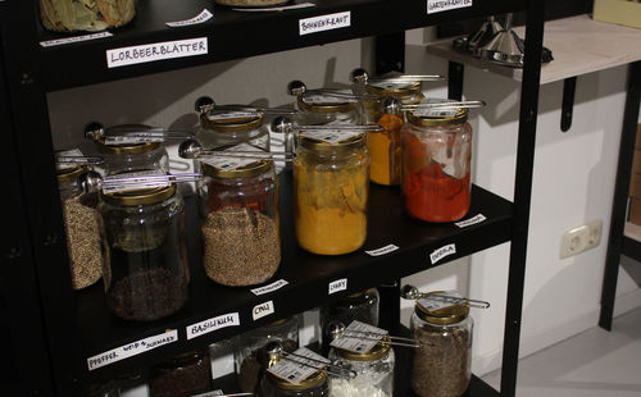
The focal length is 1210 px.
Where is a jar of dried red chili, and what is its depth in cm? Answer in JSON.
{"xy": [436, 164], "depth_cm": 164.8}
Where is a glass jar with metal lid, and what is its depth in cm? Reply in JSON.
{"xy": [144, 251], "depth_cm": 145.4}
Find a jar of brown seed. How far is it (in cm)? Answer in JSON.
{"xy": [80, 228], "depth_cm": 147.5}
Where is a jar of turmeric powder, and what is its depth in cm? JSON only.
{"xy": [331, 191], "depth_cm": 154.0}
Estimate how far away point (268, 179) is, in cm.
151.8
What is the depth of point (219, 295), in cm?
149.5
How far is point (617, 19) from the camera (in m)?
2.15
